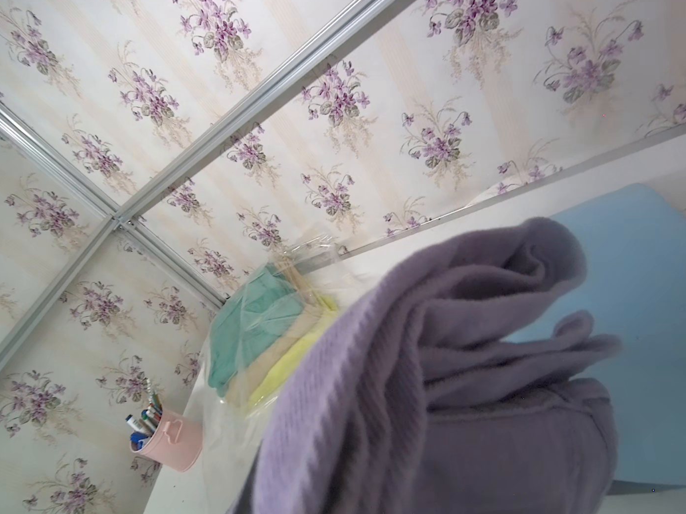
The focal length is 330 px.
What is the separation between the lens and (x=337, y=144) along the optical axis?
668mm

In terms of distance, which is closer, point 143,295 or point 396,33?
point 396,33

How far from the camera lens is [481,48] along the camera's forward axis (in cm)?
55.0

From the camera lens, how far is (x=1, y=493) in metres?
0.521

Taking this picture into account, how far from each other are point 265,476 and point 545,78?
0.668m

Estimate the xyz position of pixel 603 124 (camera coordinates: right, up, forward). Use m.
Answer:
(0.406, 0.196, 0.603)

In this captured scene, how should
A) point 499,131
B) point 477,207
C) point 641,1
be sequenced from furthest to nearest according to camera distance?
point 477,207 → point 499,131 → point 641,1

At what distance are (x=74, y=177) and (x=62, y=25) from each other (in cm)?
32.5

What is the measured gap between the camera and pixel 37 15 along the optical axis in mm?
542

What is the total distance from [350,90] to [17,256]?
2.518 ft

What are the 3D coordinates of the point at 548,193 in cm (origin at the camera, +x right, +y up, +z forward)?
(33.4, 9.7, 61.4)

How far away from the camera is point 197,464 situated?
64.1cm

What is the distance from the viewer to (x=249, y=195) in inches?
30.35

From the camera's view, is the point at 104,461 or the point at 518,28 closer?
the point at 518,28

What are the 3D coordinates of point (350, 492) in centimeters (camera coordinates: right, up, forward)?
(0.1, -4.0, 6.1)

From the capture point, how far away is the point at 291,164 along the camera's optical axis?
70.6 cm

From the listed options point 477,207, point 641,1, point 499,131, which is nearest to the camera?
point 641,1

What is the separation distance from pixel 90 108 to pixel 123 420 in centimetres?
67.4

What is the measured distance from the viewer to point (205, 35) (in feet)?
1.835

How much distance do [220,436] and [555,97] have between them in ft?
2.711

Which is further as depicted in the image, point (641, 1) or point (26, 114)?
point (26, 114)

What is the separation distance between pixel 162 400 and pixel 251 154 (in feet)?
2.098

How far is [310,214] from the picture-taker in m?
0.785
